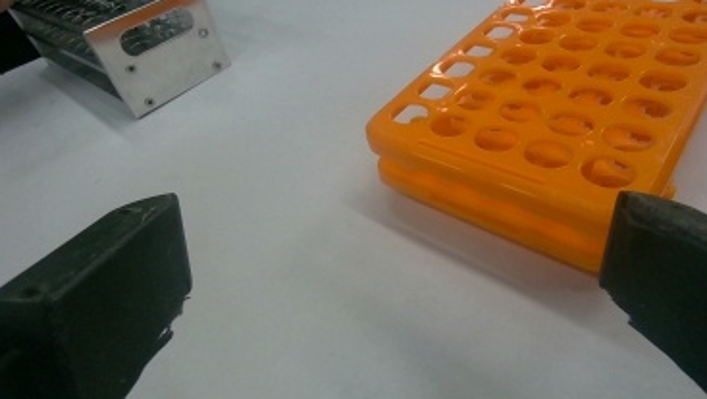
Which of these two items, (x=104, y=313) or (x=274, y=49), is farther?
(x=274, y=49)

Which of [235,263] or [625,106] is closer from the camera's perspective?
[625,106]

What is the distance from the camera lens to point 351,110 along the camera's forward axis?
0.306 meters

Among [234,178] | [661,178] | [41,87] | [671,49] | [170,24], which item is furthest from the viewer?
[41,87]

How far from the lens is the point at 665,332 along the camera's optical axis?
0.071m

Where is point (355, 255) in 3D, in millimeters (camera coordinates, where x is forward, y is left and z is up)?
(210, -1, -28)

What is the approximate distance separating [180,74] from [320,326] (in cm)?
28.3

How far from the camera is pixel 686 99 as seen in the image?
0.171m

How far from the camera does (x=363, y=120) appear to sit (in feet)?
0.963

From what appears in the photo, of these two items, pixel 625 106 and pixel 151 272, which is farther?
pixel 625 106

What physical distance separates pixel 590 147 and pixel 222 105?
281 mm

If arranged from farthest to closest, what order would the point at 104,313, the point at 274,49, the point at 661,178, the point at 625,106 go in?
the point at 274,49, the point at 625,106, the point at 661,178, the point at 104,313

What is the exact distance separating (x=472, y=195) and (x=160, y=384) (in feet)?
0.524

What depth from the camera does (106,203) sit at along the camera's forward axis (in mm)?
284

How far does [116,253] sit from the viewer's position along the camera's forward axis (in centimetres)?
6.8

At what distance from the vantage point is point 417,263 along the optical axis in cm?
19.9

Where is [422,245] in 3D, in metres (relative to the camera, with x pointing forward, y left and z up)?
(0.206, -0.034, -0.023)

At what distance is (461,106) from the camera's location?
0.657 feet

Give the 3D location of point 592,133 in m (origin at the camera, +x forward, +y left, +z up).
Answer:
(0.167, -0.097, 0.026)

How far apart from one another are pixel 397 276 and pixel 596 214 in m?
0.088

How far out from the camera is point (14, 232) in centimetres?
28.1

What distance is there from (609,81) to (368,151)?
0.135 meters

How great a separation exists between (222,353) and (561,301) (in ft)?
0.485
